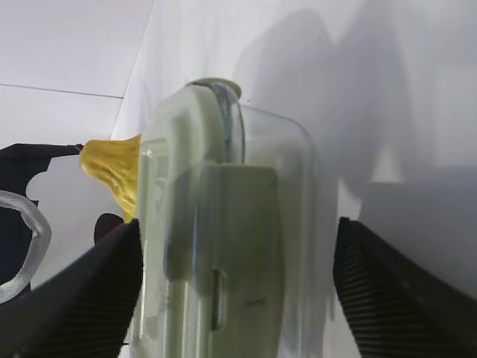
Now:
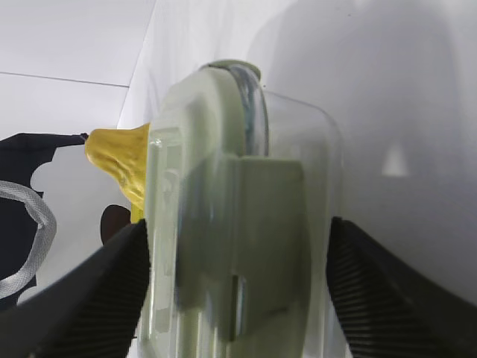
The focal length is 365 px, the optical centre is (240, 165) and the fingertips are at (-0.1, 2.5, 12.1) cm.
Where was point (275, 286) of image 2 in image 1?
[253, 279]
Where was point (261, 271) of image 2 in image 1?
[240, 264]
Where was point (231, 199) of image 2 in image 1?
[212, 202]
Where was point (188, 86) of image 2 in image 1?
[174, 101]
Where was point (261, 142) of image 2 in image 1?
[239, 150]
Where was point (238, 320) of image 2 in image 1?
[219, 311]
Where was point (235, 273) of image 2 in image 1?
[215, 268]
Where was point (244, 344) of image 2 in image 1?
[224, 333]
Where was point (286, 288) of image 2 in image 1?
[263, 280]
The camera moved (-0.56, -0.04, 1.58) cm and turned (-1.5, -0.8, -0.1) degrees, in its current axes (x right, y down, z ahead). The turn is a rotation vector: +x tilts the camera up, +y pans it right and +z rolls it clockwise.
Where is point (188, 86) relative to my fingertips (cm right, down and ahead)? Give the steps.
In image 1: (174, 101)
Lens distortion: small
With the camera's turn undone = (174, 101) rotated by (1.5, 0.8, 0.1) degrees = (179, 91)
Parallax in x = 179 − 188 = -9 px, too small to triangulate
Depth ≈ 13.4 cm
Right of the camera = (x − centre x) × depth ÷ focal length = (188 − 240) × 13.4 ÷ 365 = -1.9 cm
Down from the camera = (y − centre y) × depth ÷ focal length = (86 − 165) × 13.4 ÷ 365 = -2.9 cm
Offset = (right, down, depth) − fingertips = (-1.9, -2.9, 13.4) − (-0.1, 2.5, 12.1) = (-1.8, -5.4, 1.3) cm
Would the fingertips close on that exact spot? no
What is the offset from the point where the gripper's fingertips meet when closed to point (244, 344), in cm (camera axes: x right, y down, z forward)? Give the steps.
In image 1: (224, 333)
Lens distortion: small
With the camera's turn undone = (224, 333) rotated by (1.5, 0.8, 0.1) degrees = (229, 321)
Parallax in y = 321 − 344 = -23 px
Pixels from centre = 321 − 165 = 156 px
Depth = (focal length × move down − pixels from centre × move ahead) ÷ parallax = (365 × (-0.04) − 156 × 1.58) ÷ (-23) = (-14.6 − 246.48) ÷ (-23) = -261.08 ÷ (-23) = 11.4 cm
Right of the camera = (x − centre x) × depth ÷ focal length = (244 − 240) × 11.4 ÷ 365 = 0.1 cm
Down from the camera = (y − centre y) × depth ÷ focal length = (344 − 165) × 11.4 ÷ 365 = 5.6 cm
Offset = (right, down, depth) − fingertips = (0.1, 5.6, 11.4) − (-0.1, 2.5, 12.1) = (0.2, 3.1, -0.7) cm
Would the fingertips close on that exact spot? no
